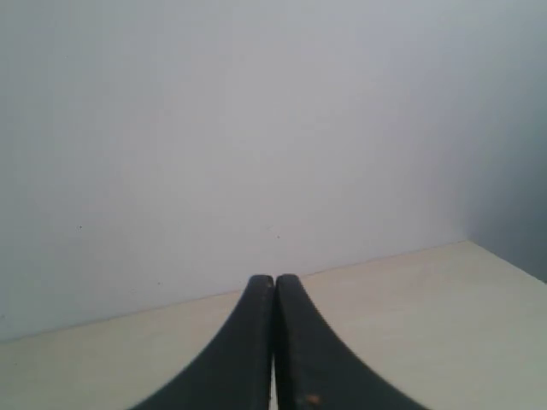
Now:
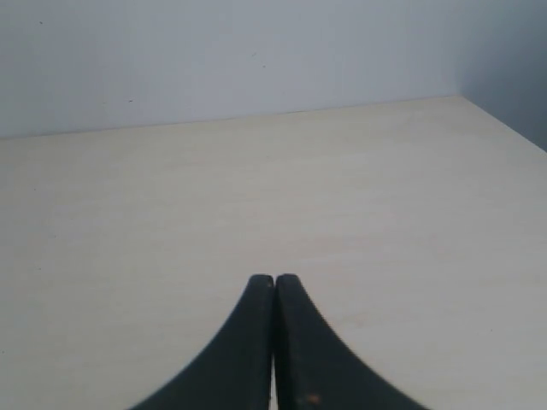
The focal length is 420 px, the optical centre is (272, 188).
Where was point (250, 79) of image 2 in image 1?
[266, 250]
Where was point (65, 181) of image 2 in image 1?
[96, 377]
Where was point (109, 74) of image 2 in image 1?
[138, 263]
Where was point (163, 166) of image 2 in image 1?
[189, 349]
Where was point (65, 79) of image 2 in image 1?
[98, 272]
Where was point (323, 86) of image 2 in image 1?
[334, 247]
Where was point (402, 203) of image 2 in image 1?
[431, 369]
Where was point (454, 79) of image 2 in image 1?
[456, 227]
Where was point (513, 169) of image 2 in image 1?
[534, 317]
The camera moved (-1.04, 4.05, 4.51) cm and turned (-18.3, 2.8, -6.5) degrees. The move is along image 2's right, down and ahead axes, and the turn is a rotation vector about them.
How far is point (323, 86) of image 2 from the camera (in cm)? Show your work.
Same point in image 1: (334, 247)
Lens distortion: small
Corrected for the turn = (334, 247) rotated by (18.3, -2.8, 6.5) degrees = (314, 117)
Parallax in y = 117 - 86 = 31 px
Pixels from centre = 117 - 188 = -71 px
Depth = (focal length * move down - pixels from centre * move ahead) / parallax = (420 * 4.05 - (-71) * 4.51) / 31 = (1701 - (-320.21)) / 31 = 2021.21 / 31 = 65.2 cm
